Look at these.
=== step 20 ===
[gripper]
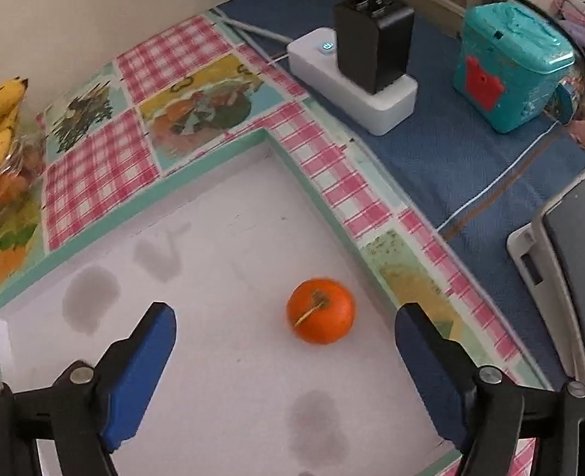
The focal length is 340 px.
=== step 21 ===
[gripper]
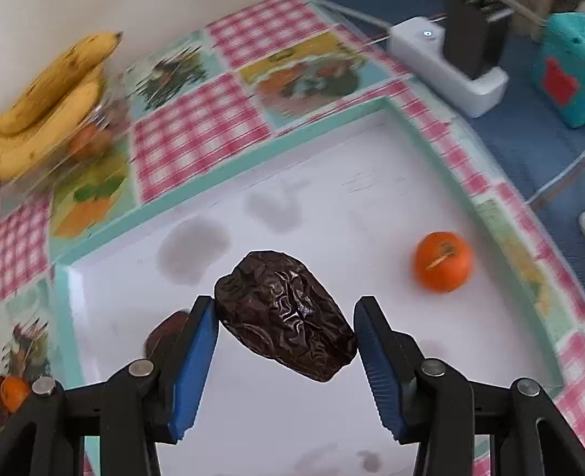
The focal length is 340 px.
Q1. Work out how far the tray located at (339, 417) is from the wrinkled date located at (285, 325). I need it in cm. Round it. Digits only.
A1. 11

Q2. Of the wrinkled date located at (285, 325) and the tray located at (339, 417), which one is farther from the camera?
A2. tray

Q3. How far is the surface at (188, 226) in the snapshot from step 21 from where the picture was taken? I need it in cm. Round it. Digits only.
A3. 24

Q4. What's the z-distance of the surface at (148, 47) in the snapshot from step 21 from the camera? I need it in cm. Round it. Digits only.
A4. 37

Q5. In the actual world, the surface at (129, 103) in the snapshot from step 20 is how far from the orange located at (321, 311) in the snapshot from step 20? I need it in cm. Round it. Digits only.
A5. 29

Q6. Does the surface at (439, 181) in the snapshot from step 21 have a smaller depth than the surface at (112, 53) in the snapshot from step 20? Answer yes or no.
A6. yes

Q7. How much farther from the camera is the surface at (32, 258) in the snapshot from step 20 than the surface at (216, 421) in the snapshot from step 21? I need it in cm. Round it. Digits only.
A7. 5

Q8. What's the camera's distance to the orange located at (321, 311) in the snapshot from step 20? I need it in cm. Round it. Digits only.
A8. 16

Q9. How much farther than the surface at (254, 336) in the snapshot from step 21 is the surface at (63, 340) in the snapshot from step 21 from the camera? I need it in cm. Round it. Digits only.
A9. 9

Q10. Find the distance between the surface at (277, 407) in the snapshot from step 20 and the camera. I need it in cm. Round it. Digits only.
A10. 18

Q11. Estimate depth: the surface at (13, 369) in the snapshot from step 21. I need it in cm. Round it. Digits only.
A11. 23

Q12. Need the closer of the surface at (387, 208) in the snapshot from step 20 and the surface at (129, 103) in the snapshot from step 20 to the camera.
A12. surface at (387, 208) in the snapshot from step 20

